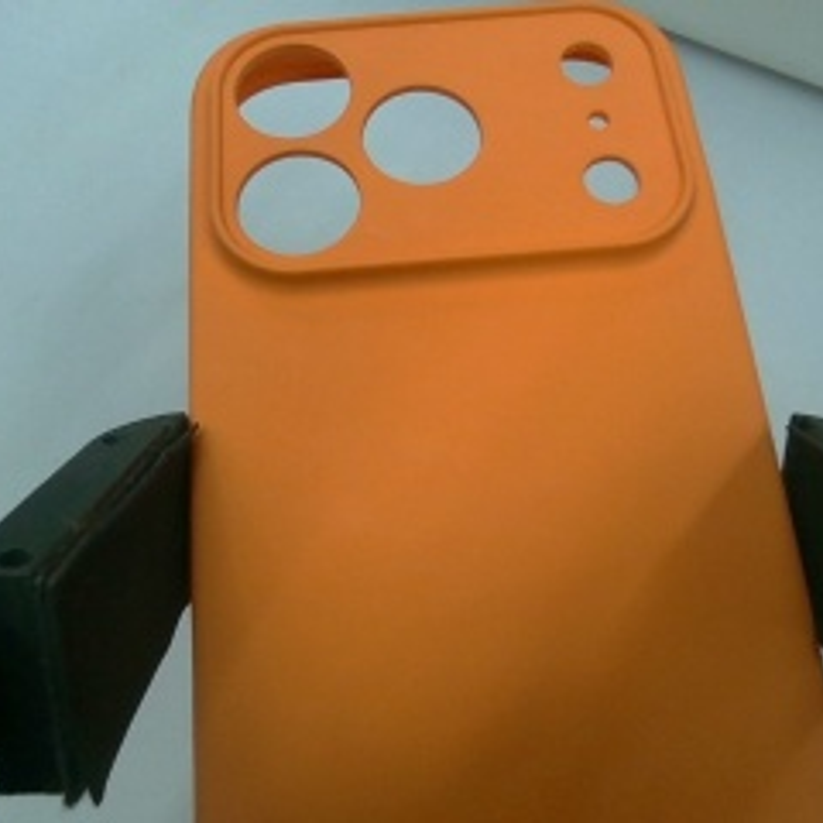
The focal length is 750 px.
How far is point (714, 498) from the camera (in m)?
0.085
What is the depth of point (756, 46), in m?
0.205
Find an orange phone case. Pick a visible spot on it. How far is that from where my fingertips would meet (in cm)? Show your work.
Where the fingertips would meet: at (468, 461), depth ≈ 11.4 cm
Orange phone case: at (502, 625), depth ≈ 8.1 cm
Ahead = object depth - fingertip depth = 8.1 - 11.4 = -3.3 cm
Right of the fingertips ≈ 0.1 cm
Down from the fingertips ≈ 1.6 cm
Straight-line distance = sqrt(ahead^2 + right^2 + down^2) = sqrt((-3.3)^2 + 0.1^2 + 1.6^2) = 3.7 cm
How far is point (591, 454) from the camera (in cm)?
8.6
